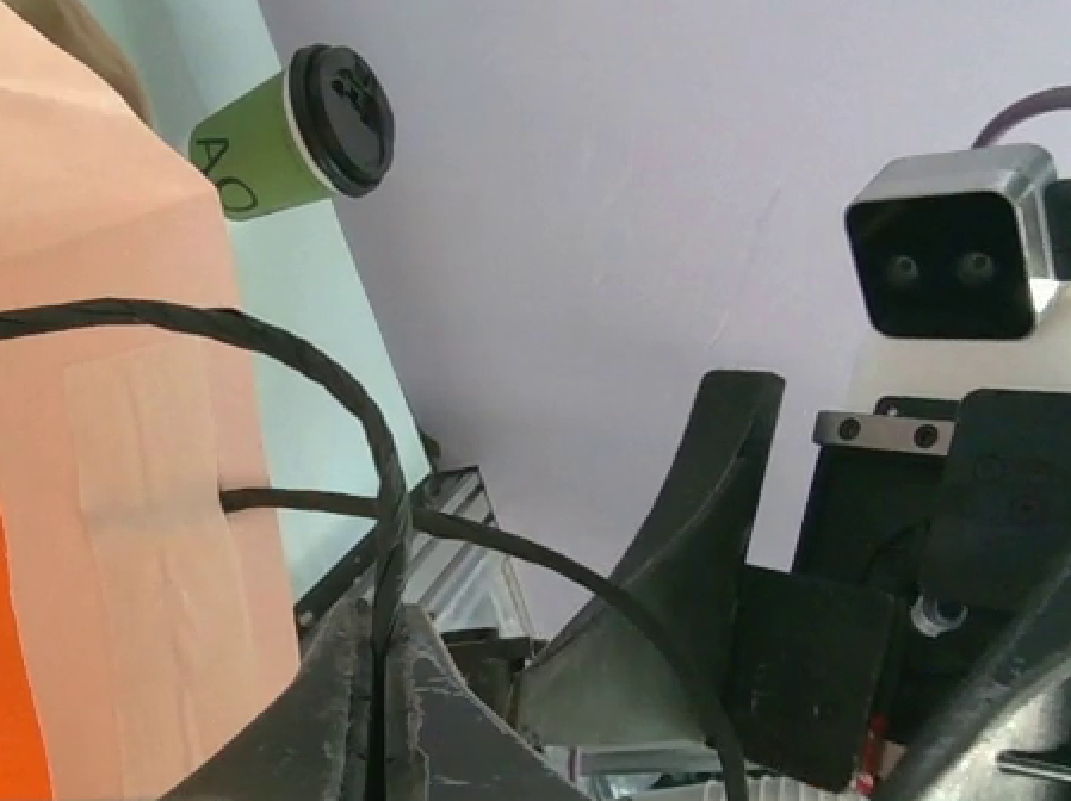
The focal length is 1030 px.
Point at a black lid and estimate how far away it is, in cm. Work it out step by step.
Pixel: (339, 106)
Endpoints: (320, 45), (369, 192)
Span in the image = sqrt((369 - 320)**2 + (192 - 45)**2) = 155 px
Physical span ~ 8.6 cm
Distance from the camera = focal length * physical span / span in the image = 1030 * 8.6 / 155 = 57.1 cm
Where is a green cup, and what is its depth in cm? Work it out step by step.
Pixel: (292, 148)
Endpoints: (263, 84), (330, 192)
Span in the image = sqrt((330 - 263)**2 + (192 - 84)**2) = 127 px
Physical span ~ 7.4 cm
Distance from the camera = focal length * physical span / span in the image = 1030 * 7.4 / 127 = 60.0 cm
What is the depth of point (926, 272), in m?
0.256
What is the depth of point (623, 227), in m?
0.789
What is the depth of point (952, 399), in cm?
26.6
